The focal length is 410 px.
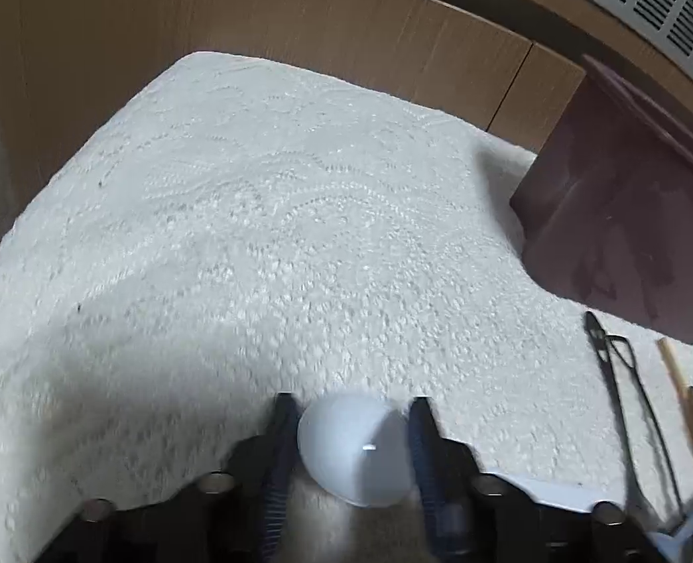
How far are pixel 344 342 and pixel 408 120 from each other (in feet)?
0.591

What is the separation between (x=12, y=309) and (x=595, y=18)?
365 millimetres

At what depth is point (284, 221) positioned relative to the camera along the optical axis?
17.0 cm

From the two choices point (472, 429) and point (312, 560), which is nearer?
point (312, 560)

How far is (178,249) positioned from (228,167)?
0.055 metres

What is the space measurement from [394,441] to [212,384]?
0.191 feet

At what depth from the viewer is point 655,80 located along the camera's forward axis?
22.3cm

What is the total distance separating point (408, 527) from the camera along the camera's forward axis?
0.108m

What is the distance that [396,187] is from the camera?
207 mm

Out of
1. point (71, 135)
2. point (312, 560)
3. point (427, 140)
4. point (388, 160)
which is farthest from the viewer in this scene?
point (71, 135)

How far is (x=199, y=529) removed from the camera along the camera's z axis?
6.2cm

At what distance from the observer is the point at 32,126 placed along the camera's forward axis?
1.033 feet

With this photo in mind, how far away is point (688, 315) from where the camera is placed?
0.624 feet

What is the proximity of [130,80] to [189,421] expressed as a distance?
30.7cm

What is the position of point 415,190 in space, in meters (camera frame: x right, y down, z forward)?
(0.036, -0.048, 0.210)

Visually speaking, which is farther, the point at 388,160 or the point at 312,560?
the point at 388,160

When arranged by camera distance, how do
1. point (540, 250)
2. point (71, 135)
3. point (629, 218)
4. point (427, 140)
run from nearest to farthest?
point (629, 218) → point (540, 250) → point (427, 140) → point (71, 135)

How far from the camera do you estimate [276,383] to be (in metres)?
0.126

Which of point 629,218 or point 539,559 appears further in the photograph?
point 629,218

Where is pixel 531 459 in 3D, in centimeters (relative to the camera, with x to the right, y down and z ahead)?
(7.0, 6.7, 13.3)

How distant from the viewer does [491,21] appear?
231mm

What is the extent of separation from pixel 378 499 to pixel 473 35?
11.10 inches

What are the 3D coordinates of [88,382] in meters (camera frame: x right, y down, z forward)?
(-0.081, 0.030, 0.106)
